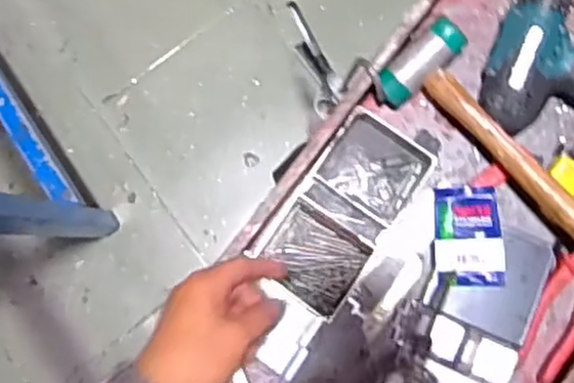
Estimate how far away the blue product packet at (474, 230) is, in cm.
72.9
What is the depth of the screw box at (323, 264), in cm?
75.2
